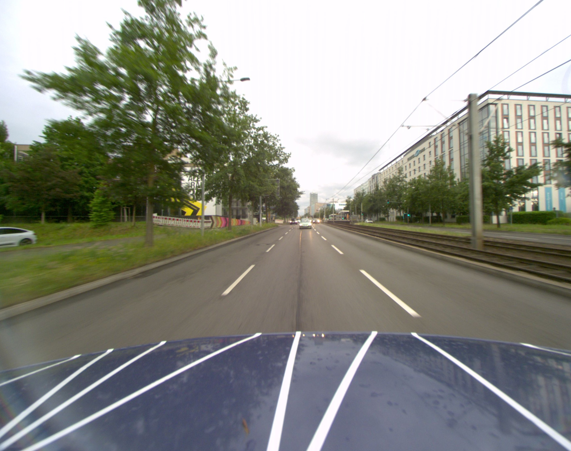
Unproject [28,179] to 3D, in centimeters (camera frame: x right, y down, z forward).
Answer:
(-2220, -402, 2086)

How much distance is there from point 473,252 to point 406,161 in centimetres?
7684

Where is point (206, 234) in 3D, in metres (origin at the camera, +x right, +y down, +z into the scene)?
(-5.43, 0.61, 16.05)

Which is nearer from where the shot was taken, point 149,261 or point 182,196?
point 149,261

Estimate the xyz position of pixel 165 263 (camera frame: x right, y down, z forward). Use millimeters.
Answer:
(-4335, 1385, 8550)

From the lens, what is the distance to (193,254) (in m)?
10.6

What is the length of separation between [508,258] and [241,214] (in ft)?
199

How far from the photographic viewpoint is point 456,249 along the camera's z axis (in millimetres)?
10016

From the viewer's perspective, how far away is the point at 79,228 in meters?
21.3

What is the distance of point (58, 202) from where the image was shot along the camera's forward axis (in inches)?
956

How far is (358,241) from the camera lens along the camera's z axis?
1408cm

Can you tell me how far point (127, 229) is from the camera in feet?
68.1

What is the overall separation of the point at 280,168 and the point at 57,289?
38.1 metres

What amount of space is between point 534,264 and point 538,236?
18.0 m

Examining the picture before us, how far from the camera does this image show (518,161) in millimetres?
40544

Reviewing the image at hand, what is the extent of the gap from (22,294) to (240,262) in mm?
5390

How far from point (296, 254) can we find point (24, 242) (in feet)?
65.8

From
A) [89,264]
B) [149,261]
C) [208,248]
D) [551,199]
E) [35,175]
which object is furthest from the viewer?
[551,199]

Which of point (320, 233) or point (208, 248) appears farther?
point (320, 233)

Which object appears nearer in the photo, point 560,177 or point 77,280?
point 77,280

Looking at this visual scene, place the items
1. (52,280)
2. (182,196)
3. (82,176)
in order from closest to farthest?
1. (52,280)
2. (182,196)
3. (82,176)

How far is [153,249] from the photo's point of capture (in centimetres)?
1010

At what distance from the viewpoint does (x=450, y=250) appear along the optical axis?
33.6ft
